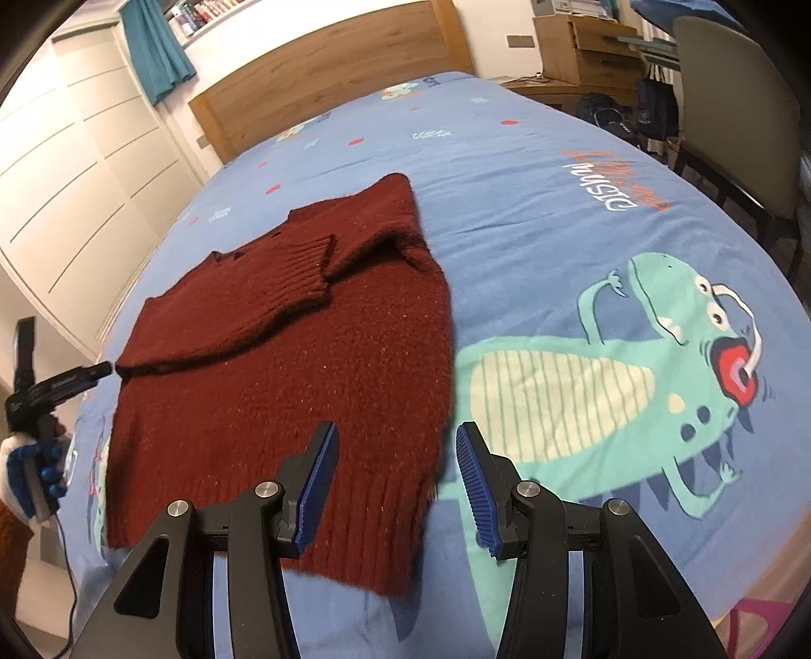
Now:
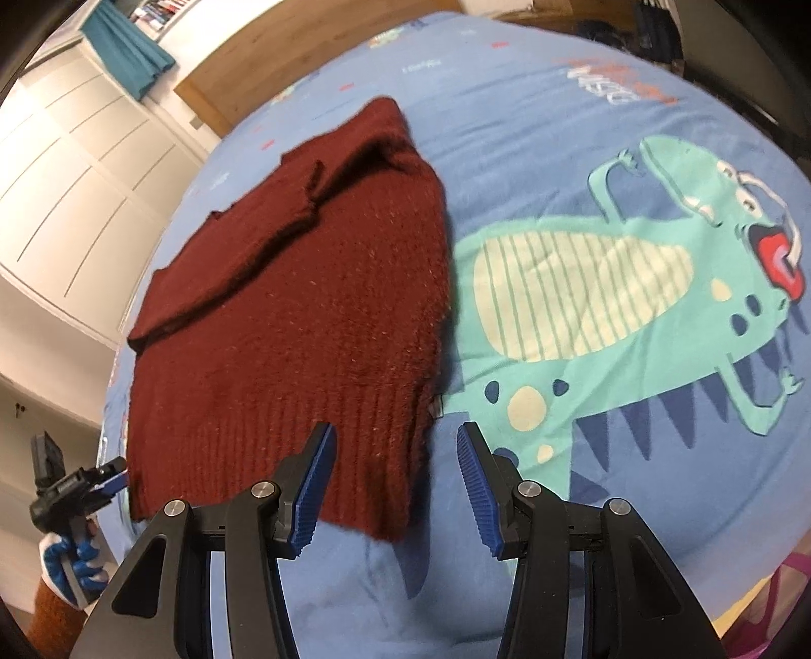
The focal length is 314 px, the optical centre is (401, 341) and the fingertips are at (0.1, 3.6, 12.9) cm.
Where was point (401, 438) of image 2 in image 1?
[406, 520]
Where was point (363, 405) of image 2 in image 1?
[372, 489]
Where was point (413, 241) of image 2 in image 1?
[422, 347]
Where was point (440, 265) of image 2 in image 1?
[446, 376]
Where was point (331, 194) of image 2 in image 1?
[342, 275]
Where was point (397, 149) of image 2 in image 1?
[411, 243]
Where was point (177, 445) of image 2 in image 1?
[167, 488]
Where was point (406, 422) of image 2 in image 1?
[410, 508]
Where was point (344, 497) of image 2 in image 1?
[351, 563]
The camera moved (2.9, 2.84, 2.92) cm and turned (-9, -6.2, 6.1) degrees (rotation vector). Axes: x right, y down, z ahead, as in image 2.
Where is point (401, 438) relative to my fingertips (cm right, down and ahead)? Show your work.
Match in image 1: (406, 520)
Lens distortion: significant, but it mostly cancels in the depth
With the camera's turn undone = (406, 520) rotated by (9, 6.2, -6.1) degrees = (454, 458)
Shift in x = 454 - 401 = 53 px
Pixels from centre = 454 - 401 = 53 px
Depth = (focal length * move right - pixels from centre * move ahead) / shift = (314 * 2.9 - 53 * 2.92) / 53 = (910.6 - 154.76) / 53 = 755.84 / 53 = 14.3 cm
Right of the camera ≈ 0.0 cm
Down from the camera ≈ 4.6 cm
Offset = (right, down, depth) - fingertips = (0.0, 4.6, 14.3) - (0.1, 3.6, 12.9) = (-0.1, 1.0, 1.4) cm
Between the fingers? maybe
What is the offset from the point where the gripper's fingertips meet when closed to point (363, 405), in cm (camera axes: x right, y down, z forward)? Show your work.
Match in image 1: (372, 489)
Lens distortion: small
With the camera's turn undone = (372, 489) rotated by (9, 6.2, -6.1) degrees = (419, 433)
Shift in x = 419 - 363 = 56 px
Pixels from centre = 419 - 401 = 18 px
Depth = (focal length * move right - pixels from centre * move ahead) / shift = (314 * 2.9 - 18 * 2.92) / 56 = (910.6 - 52.56) / 56 = 858.04 / 56 = 15.3 cm
Right of the camera = (x - centre x) * depth / focal length = (363 - 401) * 15.3 / 314 = -1.9 cm
Down from the camera = (y - centre y) * depth / focal length = (405 - 341) * 15.3 / 314 = 3.1 cm
Offset = (right, down, depth) - fingertips = (-1.9, 3.1, 15.3) - (0.1, 3.6, 12.9) = (-2.0, -0.5, 2.4) cm
Between the fingers? no
